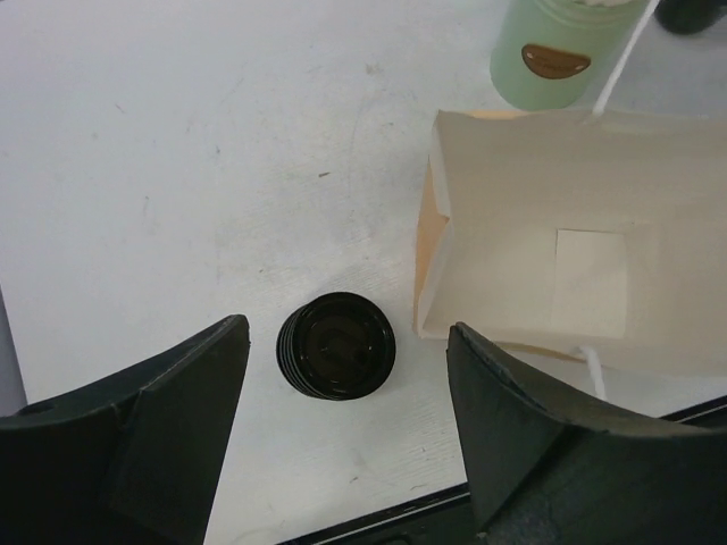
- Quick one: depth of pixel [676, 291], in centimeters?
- 44 cm, roughly.
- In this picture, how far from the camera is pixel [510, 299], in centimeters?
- I'd estimate 45 cm.
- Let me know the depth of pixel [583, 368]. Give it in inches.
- The camera is 17 in from pixel [583, 368].
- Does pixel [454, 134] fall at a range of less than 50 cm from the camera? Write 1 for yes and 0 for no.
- 1
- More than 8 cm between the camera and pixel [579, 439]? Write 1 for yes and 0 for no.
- 0
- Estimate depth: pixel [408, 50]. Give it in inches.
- I'd estimate 19 in.
